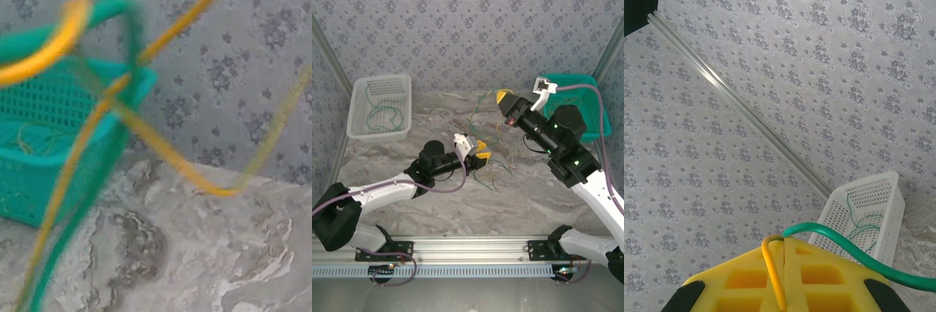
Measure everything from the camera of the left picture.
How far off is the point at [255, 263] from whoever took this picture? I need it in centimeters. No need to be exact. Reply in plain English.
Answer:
Relative to the camera, the point at [255, 263] sits at a depth of 48 centimeters.
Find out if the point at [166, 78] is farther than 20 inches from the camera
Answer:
yes
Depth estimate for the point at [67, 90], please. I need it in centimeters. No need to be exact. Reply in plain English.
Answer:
In this image, the depth of the point at [67, 90] is roughly 67 centimeters.
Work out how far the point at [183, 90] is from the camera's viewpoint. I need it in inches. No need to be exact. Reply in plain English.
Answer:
The distance between the lens and the point at [183, 90] is 27 inches.
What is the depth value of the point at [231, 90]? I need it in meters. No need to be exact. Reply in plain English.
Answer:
The point at [231, 90] appears at a camera distance of 0.66 meters.
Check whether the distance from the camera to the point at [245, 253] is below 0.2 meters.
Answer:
no
